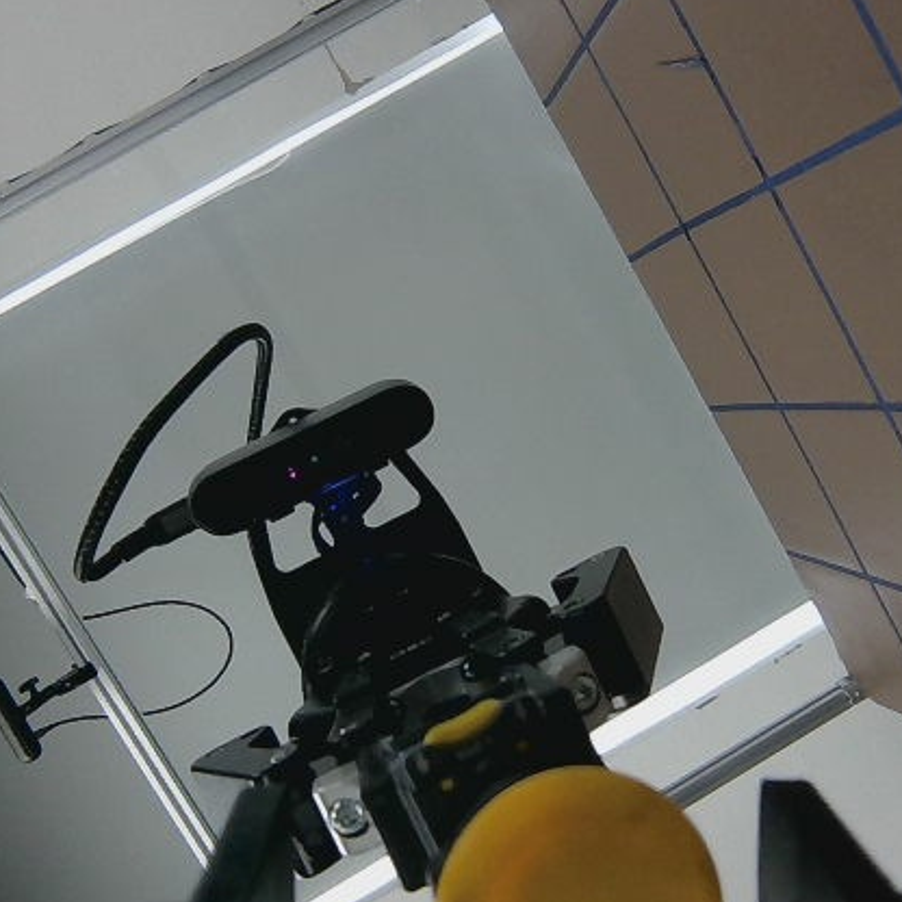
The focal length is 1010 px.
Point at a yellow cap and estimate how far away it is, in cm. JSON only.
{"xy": [580, 883], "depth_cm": 12.4}
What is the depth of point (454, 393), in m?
2.373
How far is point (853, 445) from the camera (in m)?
1.049
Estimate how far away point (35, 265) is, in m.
2.292
